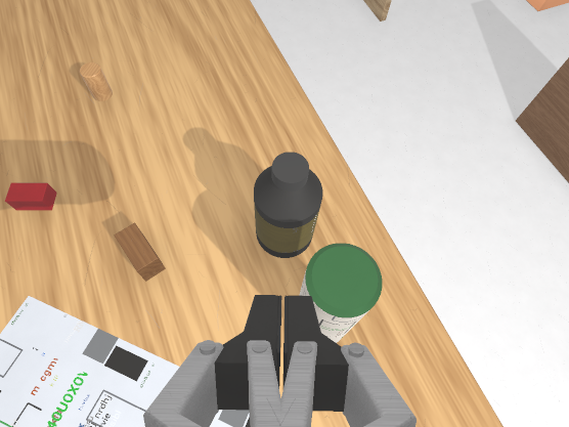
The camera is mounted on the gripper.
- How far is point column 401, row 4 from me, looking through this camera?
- Estimated at 191.1 centimetres.
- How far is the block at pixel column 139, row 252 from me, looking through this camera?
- Estimated at 37.4 centimetres.
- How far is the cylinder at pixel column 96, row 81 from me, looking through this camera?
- Estimated at 46.9 centimetres.
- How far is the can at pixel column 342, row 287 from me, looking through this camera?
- Estimated at 26.1 centimetres.
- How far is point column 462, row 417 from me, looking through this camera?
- Estimated at 34.9 centimetres.
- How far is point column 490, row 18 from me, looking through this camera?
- Estimated at 189.0 centimetres.
